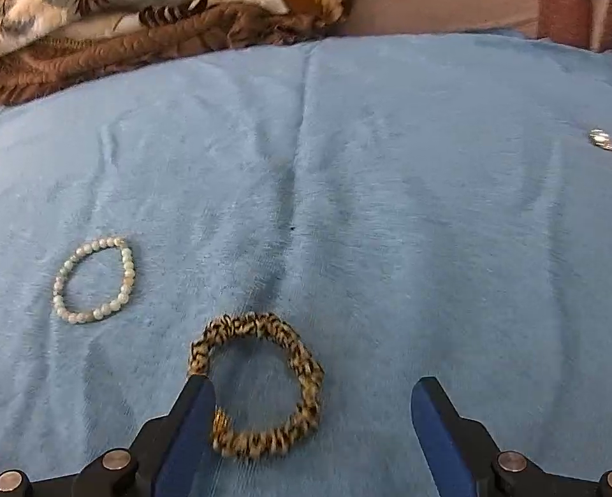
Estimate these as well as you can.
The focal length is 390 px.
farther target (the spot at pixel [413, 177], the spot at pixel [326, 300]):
the spot at pixel [413, 177]
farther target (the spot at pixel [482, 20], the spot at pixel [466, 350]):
the spot at pixel [482, 20]
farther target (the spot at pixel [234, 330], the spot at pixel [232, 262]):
the spot at pixel [232, 262]
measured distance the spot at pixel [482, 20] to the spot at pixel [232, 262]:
17.5 inches
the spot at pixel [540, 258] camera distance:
7.2 inches
